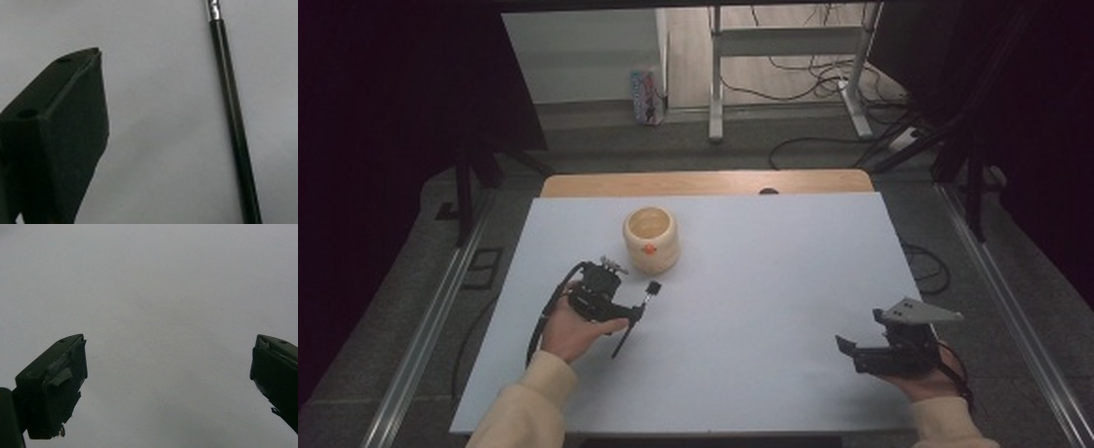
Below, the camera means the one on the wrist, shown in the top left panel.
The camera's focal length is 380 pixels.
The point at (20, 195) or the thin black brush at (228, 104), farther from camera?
The thin black brush at (228, 104) is further.
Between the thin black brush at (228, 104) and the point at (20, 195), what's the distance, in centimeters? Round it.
Close to 9 centimeters.
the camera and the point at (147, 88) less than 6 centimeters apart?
Nope
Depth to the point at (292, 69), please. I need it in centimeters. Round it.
Looks like 15 centimeters.
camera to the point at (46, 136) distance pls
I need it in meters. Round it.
It's roughly 0.08 meters from the lens.
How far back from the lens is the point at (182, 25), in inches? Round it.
I'd estimate 6 inches.
